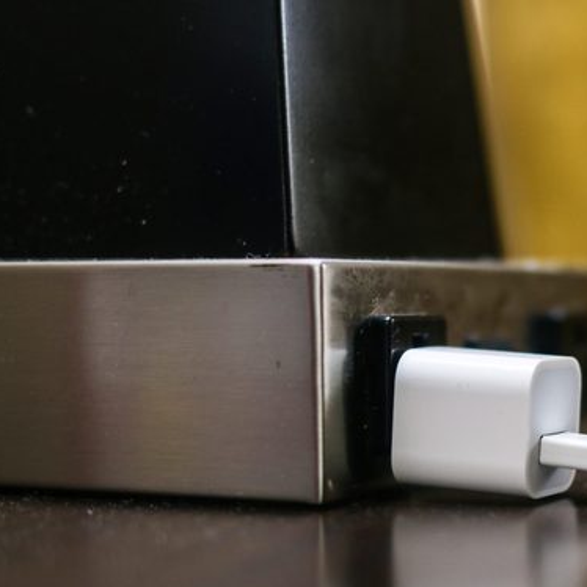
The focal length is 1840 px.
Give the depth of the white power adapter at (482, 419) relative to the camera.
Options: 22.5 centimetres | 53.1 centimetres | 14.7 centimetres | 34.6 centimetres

34.6 centimetres

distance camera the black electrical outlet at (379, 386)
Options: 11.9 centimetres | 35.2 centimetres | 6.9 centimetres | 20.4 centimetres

35.2 centimetres

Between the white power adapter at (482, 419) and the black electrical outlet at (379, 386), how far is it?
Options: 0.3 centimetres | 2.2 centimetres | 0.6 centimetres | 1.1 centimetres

2.2 centimetres

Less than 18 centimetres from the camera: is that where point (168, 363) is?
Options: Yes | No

No

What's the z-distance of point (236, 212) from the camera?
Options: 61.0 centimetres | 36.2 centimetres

36.2 centimetres

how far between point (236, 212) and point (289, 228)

1.2 centimetres.

